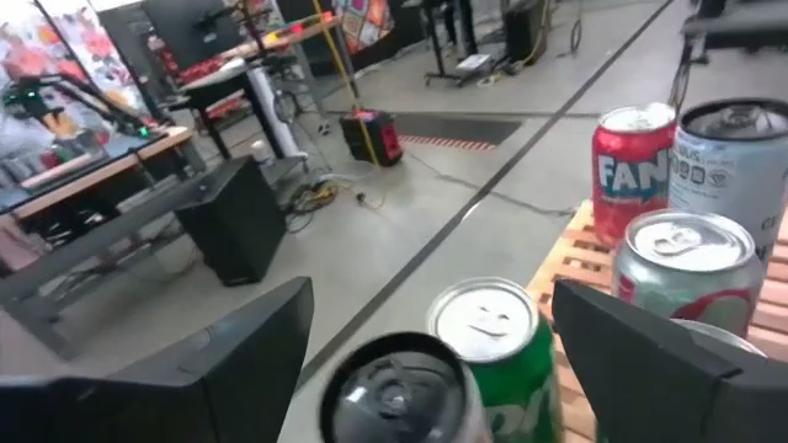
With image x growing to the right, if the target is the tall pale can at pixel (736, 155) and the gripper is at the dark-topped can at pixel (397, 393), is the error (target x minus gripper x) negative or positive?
Positive.
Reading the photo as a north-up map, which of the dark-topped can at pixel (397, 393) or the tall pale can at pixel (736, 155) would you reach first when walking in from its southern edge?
The dark-topped can.
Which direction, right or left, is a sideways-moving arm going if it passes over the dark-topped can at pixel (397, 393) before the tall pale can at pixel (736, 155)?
Right.
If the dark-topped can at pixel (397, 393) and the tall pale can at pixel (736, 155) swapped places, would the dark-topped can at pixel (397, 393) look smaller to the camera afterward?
Yes.
